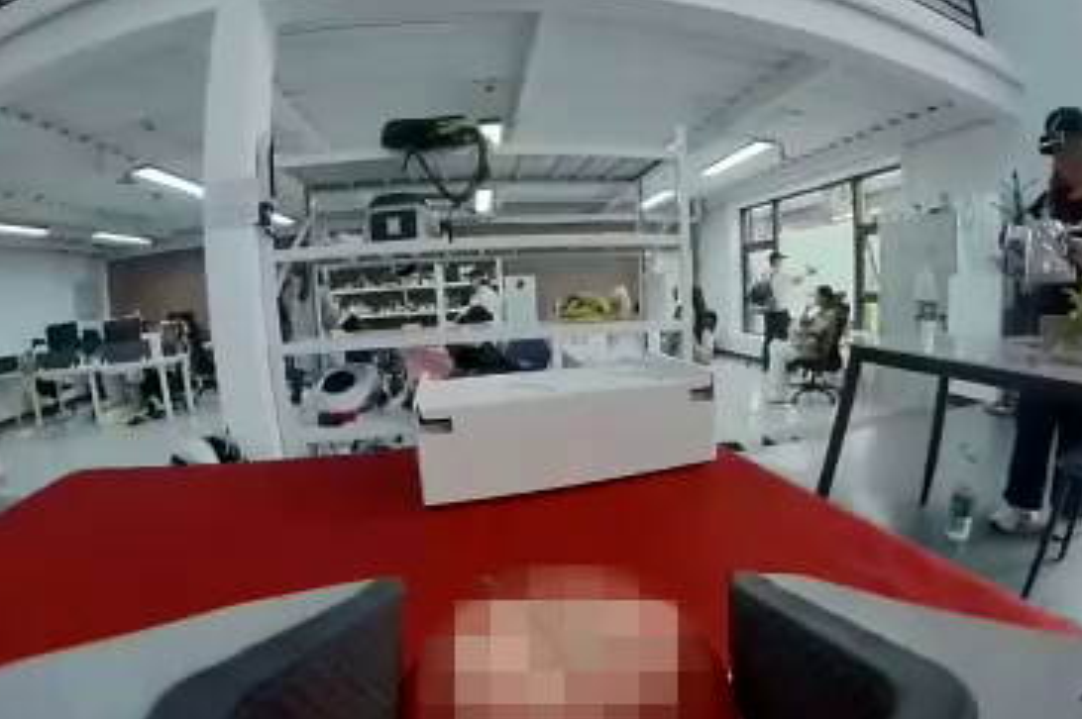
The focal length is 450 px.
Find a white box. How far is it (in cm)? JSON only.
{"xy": [497, 435], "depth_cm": 33.5}
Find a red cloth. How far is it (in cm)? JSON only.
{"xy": [708, 518], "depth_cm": 29.6}
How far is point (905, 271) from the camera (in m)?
3.601
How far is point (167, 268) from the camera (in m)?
4.884
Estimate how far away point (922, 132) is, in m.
3.421
